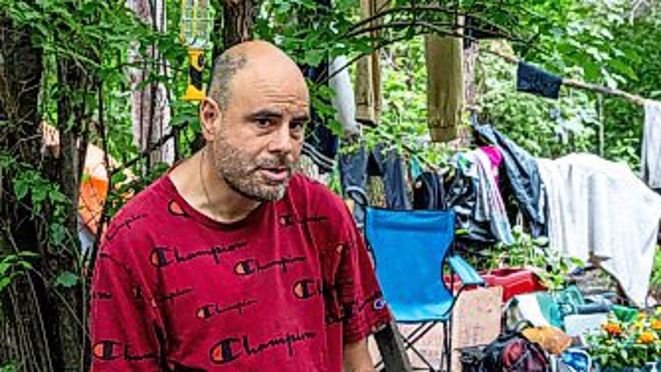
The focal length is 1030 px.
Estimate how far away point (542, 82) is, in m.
7.094
